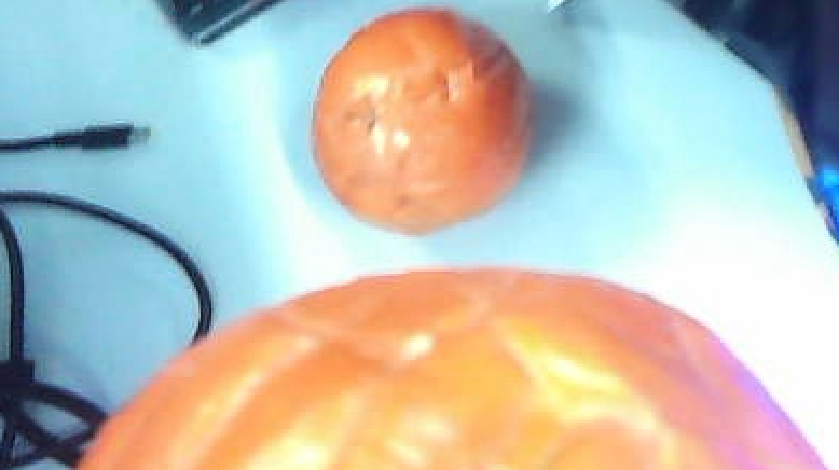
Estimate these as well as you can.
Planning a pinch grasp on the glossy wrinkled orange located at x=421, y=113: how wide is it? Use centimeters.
The physical width of the glossy wrinkled orange located at x=421, y=113 comes out to 7.1 cm.

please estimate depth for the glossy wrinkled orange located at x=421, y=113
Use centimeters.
The z-distance from the camera to the glossy wrinkled orange located at x=421, y=113 is 31.1 cm.

